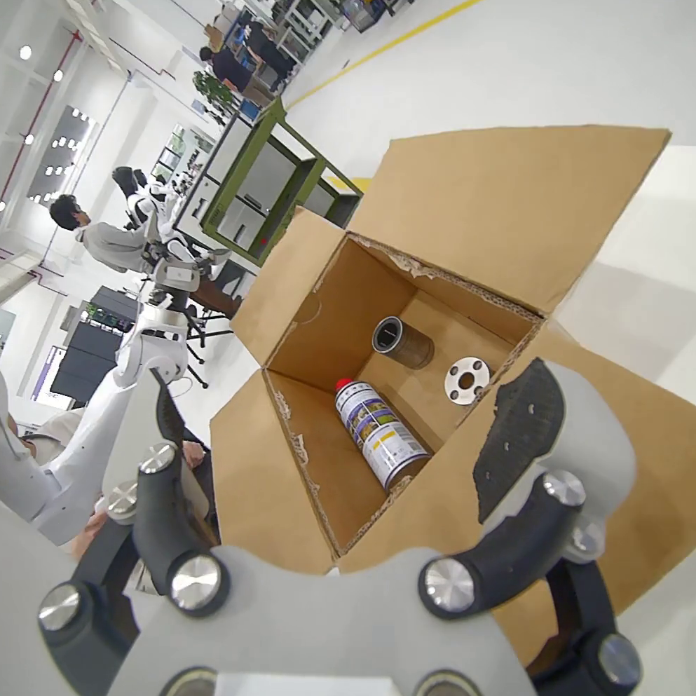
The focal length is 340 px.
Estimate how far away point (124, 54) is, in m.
4.710
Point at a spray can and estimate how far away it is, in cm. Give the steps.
Pixel: (378, 433)
Endpoints: (354, 442), (395, 415)
Span in pixels = sqrt((395 - 354)^2 + (442 - 415)^2) = 49 px
Actual span: about 6.1 cm
Distance = focal length * actual span / span in pixels = 340 * 6.1 / 49 = 42.3 cm
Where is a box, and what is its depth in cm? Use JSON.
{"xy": [504, 200], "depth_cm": 23.9}
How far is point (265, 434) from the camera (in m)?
0.401
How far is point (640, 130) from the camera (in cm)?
16.9
